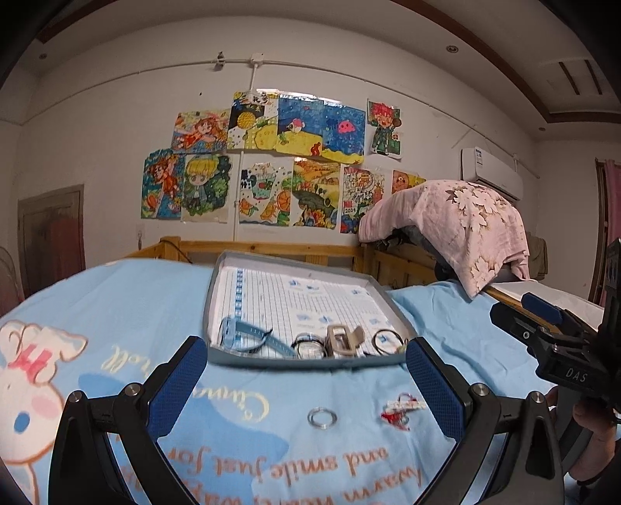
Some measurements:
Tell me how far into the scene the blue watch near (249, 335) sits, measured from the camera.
roughly 313 mm
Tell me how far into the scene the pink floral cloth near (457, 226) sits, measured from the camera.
roughly 612 mm
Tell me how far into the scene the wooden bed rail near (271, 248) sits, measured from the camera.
roughly 1191 mm
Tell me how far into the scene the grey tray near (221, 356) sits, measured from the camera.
roughly 264 mm
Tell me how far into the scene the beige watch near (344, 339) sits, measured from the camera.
roughly 341 mm
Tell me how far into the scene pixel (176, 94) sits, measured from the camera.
roughly 899 mm
